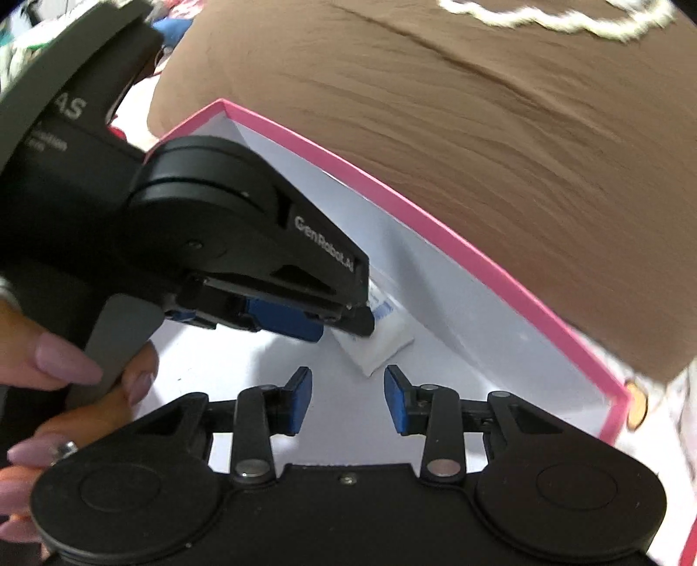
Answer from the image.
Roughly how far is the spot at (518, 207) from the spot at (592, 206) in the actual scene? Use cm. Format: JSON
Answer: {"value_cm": 4.2}
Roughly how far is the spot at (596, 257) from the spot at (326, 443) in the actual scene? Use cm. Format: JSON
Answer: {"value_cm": 21.4}
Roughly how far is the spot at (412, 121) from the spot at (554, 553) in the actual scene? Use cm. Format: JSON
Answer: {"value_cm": 19.9}
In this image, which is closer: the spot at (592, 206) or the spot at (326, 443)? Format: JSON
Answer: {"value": "spot at (592, 206)"}
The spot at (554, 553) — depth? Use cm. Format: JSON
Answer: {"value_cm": 3.2}
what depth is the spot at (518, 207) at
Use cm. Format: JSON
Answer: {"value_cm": 15.4}
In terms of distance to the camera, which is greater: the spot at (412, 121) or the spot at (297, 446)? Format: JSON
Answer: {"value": "spot at (297, 446)"}
